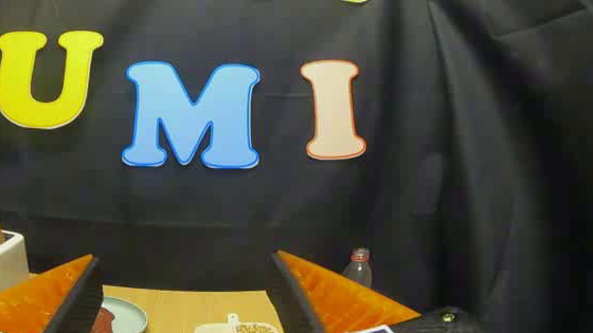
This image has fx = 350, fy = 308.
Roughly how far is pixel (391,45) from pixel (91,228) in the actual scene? approximately 1082 millimetres
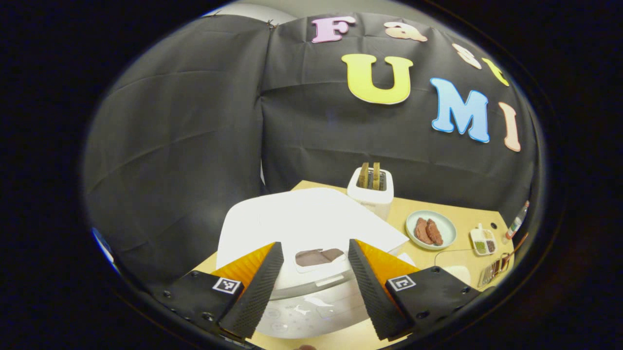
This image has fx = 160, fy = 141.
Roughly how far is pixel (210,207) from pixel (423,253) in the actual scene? approximately 995 millimetres
